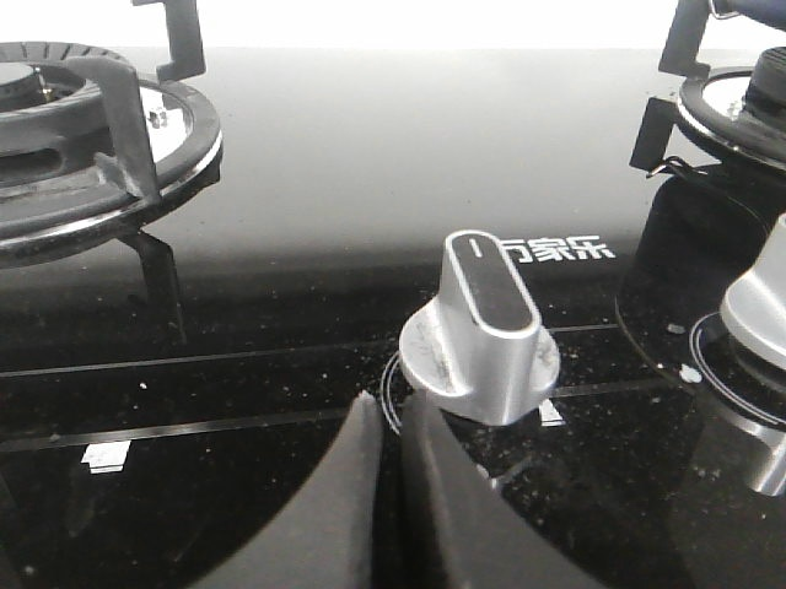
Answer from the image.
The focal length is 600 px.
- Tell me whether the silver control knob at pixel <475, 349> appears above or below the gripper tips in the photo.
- above
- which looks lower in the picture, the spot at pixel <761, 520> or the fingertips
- the spot at pixel <761, 520>
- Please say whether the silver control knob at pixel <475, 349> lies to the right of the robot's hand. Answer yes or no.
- yes
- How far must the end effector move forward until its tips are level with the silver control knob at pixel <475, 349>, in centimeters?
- roughly 2.5 centimeters
